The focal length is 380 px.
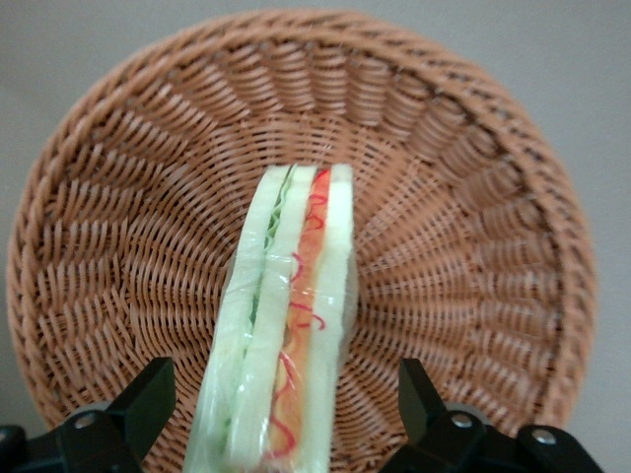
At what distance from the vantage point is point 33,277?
0.645 feet

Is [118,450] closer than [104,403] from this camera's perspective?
Yes

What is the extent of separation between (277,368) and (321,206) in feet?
0.245

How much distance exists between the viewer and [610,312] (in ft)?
0.786

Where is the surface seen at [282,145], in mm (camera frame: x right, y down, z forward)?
(-20, -54, 216)

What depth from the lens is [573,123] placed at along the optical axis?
0.221m

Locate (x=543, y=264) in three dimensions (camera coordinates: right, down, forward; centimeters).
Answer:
(11.2, 1.1, 18.8)

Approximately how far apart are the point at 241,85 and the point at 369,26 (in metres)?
0.069

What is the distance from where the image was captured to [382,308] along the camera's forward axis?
22.8 cm

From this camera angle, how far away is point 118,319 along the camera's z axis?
0.235 meters

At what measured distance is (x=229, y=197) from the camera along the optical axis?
0.734 ft

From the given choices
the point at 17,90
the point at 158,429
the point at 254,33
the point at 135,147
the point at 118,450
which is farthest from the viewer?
the point at 17,90

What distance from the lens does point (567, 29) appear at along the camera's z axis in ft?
0.700

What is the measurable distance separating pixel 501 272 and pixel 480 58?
0.122 m

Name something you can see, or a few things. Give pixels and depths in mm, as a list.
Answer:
- small triangular white-bread sandwich wedge [286,336]: 141 mm

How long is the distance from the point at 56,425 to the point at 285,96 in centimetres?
21.6

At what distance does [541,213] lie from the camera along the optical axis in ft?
0.587
